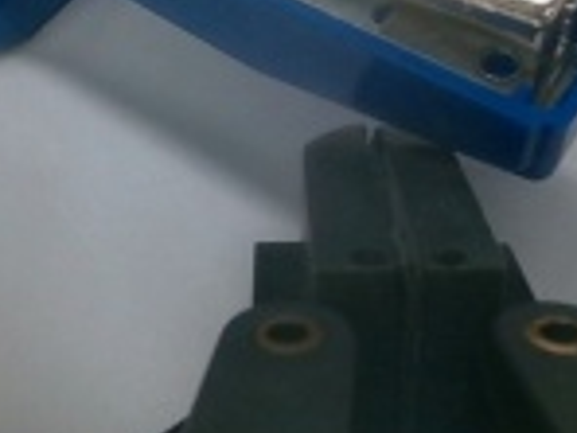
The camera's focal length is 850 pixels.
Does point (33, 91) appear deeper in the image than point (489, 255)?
Yes.
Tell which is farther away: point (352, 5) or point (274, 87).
Point (274, 87).
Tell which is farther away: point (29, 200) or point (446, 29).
Point (29, 200).
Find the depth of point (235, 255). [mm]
Around 116 millimeters.
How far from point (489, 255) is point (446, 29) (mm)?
Around 27 millimeters.
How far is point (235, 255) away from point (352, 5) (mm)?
Around 39 millimeters.
